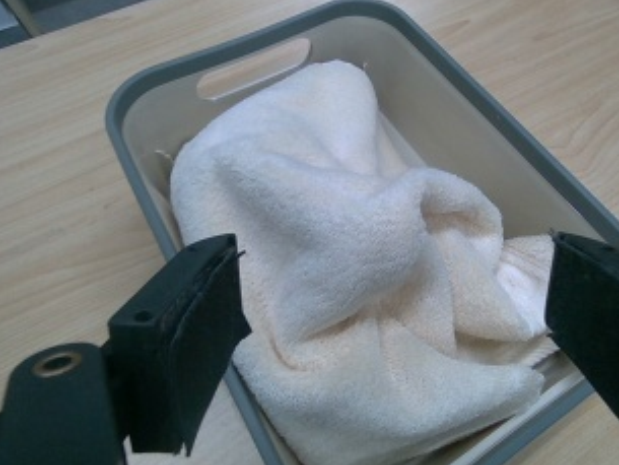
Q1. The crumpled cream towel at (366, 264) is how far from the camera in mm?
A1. Close to 170 millimetres.

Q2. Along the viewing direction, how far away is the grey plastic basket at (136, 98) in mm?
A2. I'd estimate 264 millimetres.

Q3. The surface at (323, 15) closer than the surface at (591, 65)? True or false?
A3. true

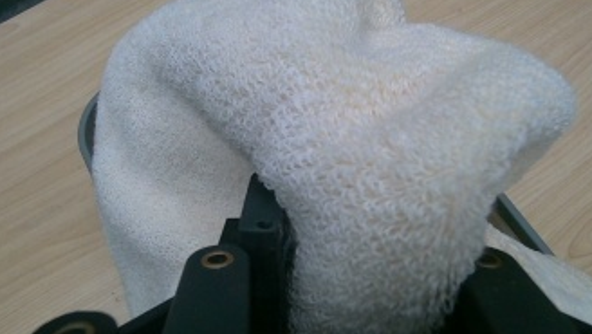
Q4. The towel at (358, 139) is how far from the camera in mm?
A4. Close to 77 millimetres.

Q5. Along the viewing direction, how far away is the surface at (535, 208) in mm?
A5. I'd estimate 303 millimetres.

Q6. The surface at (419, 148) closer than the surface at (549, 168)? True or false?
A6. true

